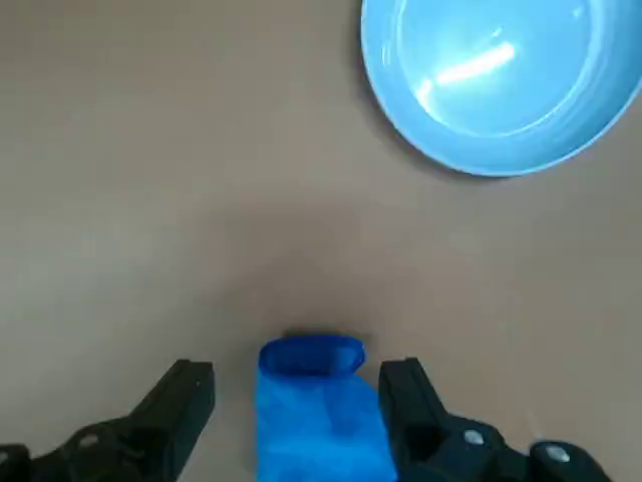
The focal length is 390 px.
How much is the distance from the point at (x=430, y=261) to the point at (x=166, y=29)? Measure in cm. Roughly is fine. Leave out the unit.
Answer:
26
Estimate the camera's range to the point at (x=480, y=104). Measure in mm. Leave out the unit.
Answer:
282
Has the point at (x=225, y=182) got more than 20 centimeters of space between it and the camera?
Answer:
Yep.
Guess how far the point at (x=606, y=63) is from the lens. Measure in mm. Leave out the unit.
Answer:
271
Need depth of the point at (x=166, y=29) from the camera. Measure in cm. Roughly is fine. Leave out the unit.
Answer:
28
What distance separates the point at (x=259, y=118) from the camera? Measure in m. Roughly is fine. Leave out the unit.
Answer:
0.29
